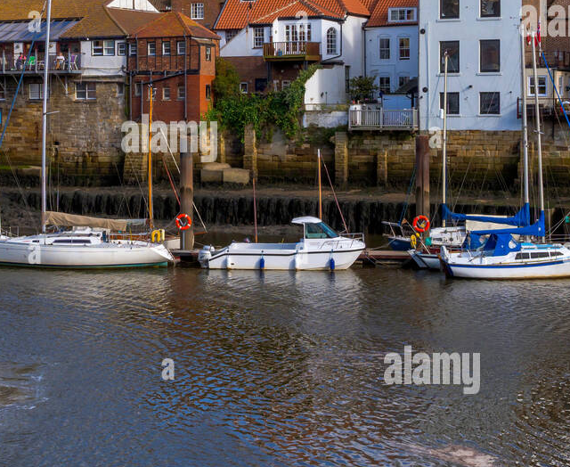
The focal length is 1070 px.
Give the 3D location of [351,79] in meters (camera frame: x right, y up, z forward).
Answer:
(3.54, 8.26, 58.01)

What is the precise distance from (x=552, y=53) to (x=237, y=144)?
54.4ft

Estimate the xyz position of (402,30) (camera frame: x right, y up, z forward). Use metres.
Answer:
(6.24, 10.87, 58.04)

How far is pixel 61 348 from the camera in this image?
2699 centimetres

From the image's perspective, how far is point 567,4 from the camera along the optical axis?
55.9m

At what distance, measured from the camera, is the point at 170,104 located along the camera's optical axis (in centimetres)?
5669

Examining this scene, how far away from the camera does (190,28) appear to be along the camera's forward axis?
5592cm

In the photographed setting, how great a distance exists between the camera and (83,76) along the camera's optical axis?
5816 cm

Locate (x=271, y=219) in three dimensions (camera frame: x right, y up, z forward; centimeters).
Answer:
(-62, 62, 4780)

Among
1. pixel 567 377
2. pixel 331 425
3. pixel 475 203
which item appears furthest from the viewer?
pixel 475 203

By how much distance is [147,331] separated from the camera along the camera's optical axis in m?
28.9

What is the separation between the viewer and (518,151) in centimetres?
5053

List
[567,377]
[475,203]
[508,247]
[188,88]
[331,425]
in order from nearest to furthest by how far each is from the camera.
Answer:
1. [331,425]
2. [567,377]
3. [508,247]
4. [475,203]
5. [188,88]

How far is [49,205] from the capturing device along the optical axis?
5024 centimetres

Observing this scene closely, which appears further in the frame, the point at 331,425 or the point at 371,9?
the point at 371,9

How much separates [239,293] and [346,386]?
1072 centimetres

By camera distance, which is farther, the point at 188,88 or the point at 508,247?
the point at 188,88

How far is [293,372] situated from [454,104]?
98.4ft

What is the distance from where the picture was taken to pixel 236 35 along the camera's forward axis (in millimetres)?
58529

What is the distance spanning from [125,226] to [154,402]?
62.7 feet

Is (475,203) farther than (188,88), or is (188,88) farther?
(188,88)

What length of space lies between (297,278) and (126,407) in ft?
52.1

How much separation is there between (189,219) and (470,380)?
18187 millimetres
